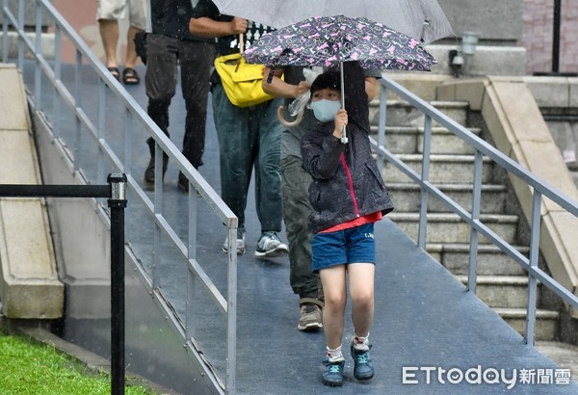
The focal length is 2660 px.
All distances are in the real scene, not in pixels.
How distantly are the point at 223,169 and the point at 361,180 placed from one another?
3.77 meters

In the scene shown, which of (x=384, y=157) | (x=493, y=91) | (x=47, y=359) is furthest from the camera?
(x=493, y=91)

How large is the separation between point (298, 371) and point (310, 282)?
1053 millimetres

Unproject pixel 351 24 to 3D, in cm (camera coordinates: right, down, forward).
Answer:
(30, -83, 1276)

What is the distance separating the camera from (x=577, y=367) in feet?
58.3

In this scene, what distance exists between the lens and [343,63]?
13.0 m

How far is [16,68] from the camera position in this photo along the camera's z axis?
21375 mm

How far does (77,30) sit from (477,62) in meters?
5.03

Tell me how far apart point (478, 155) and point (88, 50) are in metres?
2.97

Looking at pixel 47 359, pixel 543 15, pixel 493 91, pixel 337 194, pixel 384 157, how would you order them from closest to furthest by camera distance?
1. pixel 337 194
2. pixel 47 359
3. pixel 384 157
4. pixel 493 91
5. pixel 543 15

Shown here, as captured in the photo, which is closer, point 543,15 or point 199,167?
point 199,167

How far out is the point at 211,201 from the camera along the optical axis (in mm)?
12875

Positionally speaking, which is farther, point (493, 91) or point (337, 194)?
point (493, 91)

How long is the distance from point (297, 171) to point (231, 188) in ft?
7.63

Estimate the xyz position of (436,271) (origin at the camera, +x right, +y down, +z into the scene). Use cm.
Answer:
(95, 47, 1703)

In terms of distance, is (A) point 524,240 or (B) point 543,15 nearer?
(A) point 524,240

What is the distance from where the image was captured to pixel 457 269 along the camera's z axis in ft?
67.2

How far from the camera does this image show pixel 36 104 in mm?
20391

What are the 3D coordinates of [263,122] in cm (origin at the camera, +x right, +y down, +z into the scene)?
(-16, -46, 1652)

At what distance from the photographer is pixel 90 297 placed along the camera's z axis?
1717 cm

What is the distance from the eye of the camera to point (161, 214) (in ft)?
49.4

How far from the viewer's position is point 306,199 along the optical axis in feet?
47.7

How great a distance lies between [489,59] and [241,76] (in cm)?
1053
